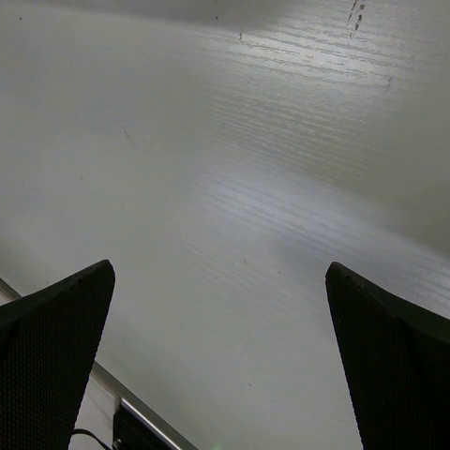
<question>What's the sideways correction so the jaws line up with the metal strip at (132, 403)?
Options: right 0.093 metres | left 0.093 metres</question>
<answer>left 0.093 metres</answer>
